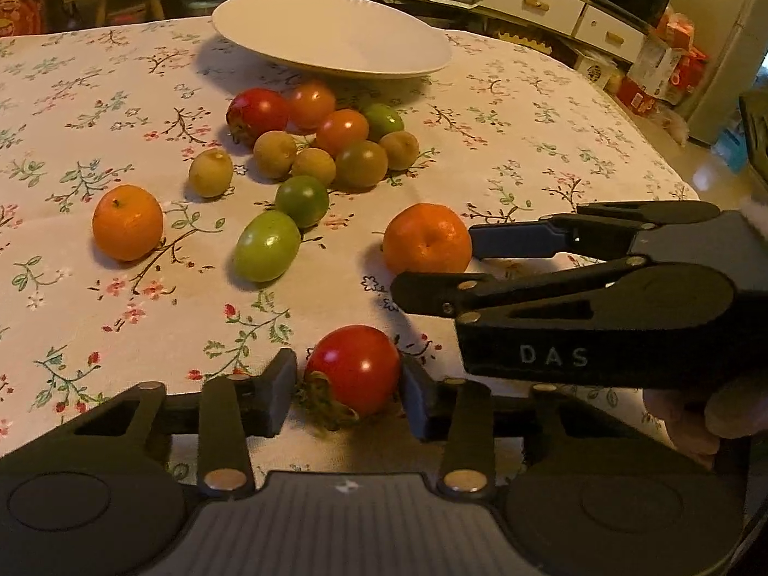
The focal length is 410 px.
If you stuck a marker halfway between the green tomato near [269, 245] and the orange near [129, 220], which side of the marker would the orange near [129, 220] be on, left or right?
left

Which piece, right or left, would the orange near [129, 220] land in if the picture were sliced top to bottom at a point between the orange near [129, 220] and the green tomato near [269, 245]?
left

